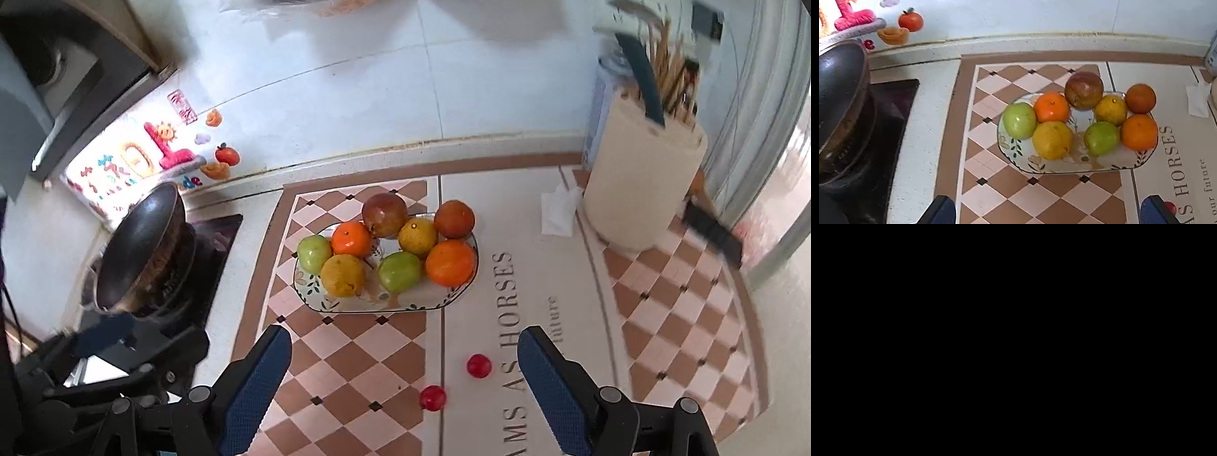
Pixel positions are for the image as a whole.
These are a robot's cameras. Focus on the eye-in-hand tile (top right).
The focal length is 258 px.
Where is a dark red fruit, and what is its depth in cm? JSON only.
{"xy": [1084, 90], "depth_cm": 42.0}
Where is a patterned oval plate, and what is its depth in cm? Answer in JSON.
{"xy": [1111, 165], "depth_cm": 41.1}
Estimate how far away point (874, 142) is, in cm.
44.2
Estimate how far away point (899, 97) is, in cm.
50.7
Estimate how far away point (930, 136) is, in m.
0.459
